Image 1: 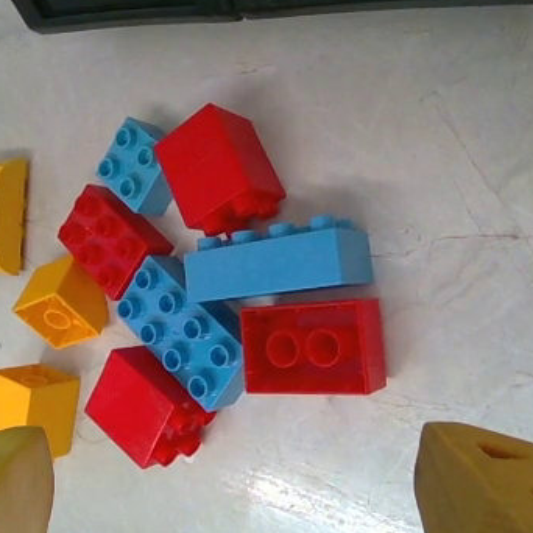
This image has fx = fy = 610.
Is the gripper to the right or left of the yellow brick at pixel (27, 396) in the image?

right

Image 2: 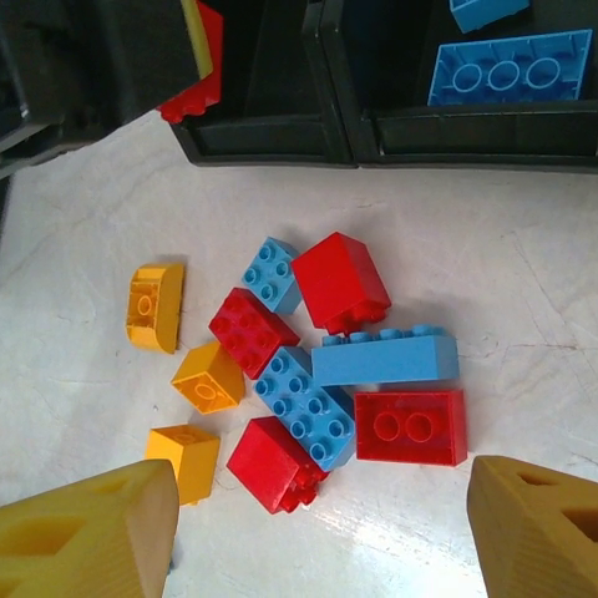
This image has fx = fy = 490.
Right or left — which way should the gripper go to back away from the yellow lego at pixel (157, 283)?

right

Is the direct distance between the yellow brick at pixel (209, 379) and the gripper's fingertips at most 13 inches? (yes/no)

Yes.

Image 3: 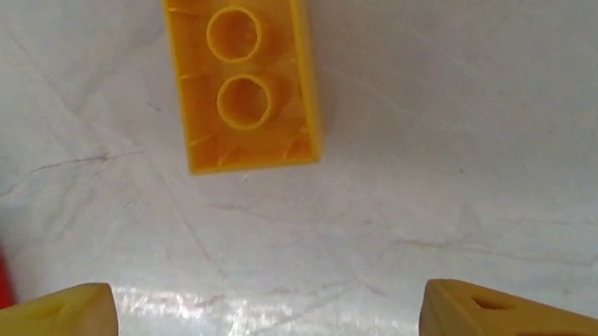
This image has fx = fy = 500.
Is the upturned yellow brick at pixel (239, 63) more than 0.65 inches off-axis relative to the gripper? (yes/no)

Yes.

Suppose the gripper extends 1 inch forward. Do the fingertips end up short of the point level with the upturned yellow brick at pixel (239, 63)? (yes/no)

Yes.

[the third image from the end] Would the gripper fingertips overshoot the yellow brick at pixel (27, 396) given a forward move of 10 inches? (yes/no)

Yes.

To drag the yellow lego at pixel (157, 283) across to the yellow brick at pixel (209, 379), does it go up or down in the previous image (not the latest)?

down

